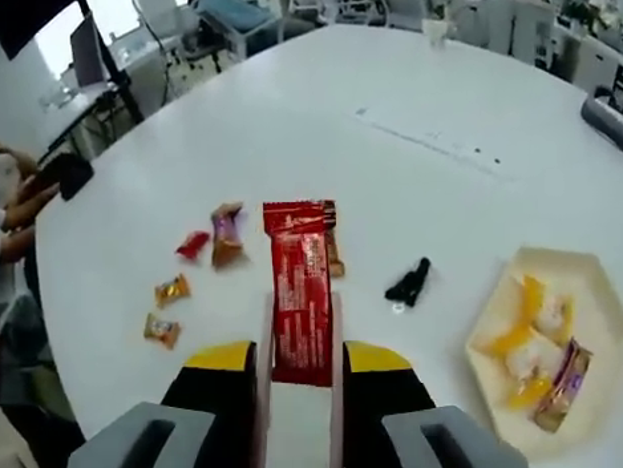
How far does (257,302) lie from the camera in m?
0.26

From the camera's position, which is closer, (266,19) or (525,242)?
(525,242)

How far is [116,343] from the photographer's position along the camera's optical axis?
0.24 metres

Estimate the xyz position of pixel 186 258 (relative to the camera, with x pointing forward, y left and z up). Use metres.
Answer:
(0.302, 0.144, -0.030)

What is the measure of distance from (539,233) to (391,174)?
0.20 meters

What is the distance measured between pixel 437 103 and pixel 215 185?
0.40m

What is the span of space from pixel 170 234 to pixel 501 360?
1.262 feet

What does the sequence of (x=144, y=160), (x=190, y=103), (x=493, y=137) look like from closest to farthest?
1. (x=493, y=137)
2. (x=144, y=160)
3. (x=190, y=103)

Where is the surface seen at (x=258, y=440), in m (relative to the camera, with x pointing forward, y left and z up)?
(0.067, 0.015, -0.063)

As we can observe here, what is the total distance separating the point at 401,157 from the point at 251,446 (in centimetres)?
35.7

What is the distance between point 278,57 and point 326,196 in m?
0.58

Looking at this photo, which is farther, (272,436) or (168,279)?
(168,279)

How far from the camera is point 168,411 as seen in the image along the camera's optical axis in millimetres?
54

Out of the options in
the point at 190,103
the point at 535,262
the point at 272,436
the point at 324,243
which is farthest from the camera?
the point at 190,103

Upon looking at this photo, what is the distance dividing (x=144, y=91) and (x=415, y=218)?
85.80 inches

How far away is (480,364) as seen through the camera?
0.18 meters

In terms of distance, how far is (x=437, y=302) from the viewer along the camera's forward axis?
232 millimetres

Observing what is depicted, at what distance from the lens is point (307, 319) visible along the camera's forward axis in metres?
0.12

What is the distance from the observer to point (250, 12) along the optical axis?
4.726ft

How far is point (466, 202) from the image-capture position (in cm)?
29.0

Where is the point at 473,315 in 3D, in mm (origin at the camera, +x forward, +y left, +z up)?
(217, -147, -76)

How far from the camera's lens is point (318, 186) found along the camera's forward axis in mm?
340

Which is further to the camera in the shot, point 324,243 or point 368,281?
point 368,281
